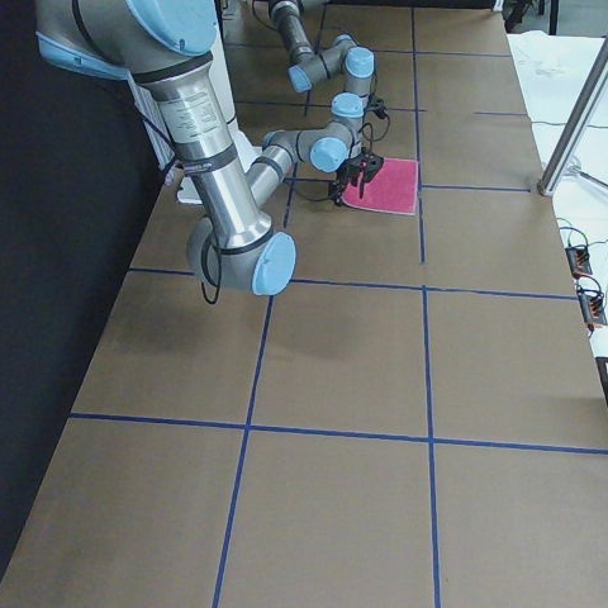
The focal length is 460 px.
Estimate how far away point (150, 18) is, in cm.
56.2
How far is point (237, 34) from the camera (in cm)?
198.9
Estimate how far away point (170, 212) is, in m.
1.394
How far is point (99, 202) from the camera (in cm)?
126.4
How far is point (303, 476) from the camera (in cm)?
95.9
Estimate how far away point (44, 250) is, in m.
1.039
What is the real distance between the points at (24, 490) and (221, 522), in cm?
49.4
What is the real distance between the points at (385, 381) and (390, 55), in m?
1.460
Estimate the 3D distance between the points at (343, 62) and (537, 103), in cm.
100.4
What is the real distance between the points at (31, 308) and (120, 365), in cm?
22.6
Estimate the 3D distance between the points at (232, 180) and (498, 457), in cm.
76.9
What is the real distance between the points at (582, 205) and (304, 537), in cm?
134.6
